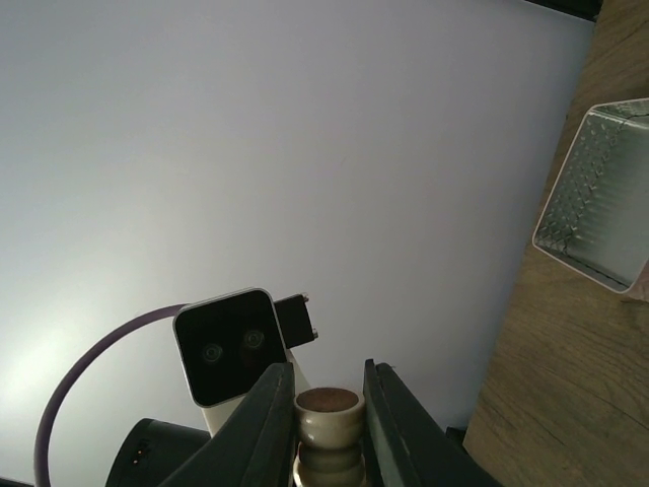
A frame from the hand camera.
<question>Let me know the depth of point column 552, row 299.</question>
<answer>Around 19.6 inches</answer>
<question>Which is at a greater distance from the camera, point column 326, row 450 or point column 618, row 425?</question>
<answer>Point column 618, row 425</answer>
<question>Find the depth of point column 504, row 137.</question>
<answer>Around 25.5 inches</answer>
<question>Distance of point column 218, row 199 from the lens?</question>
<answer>Around 25.2 inches</answer>
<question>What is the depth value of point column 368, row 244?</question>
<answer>Around 25.8 inches</answer>
